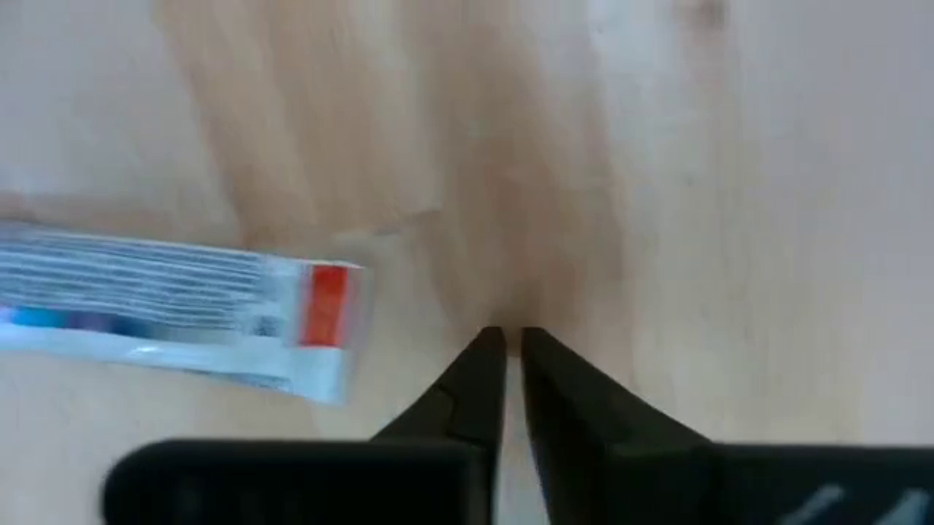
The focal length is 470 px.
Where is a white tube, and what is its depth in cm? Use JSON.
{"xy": [177, 309], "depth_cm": 9.9}
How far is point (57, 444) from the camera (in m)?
0.120
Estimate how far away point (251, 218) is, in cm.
10.1
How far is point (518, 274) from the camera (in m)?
0.105
